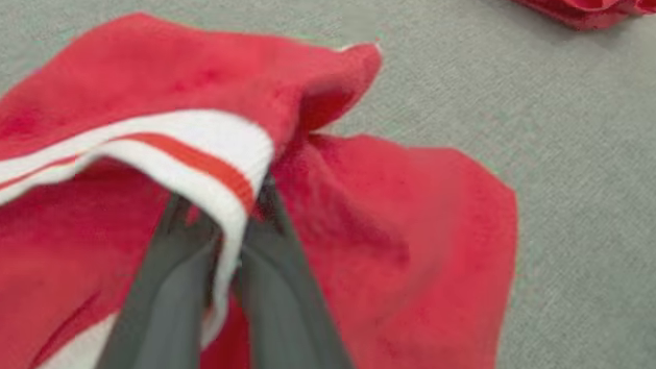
The distance between the lens and the spot at pixel (x=635, y=173) is 321mm.
Of the spot at pixel (x=650, y=228) and the spot at pixel (x=16, y=114), the camera is closer to the spot at pixel (x=16, y=114).
Relative to the camera, the spot at pixel (x=25, y=105) sits at a depth of 116mm.
The spot at pixel (x=528, y=138) sits 306mm from the camera.
In this image, the depth of the spot at pixel (x=451, y=0) is roughly 366mm.
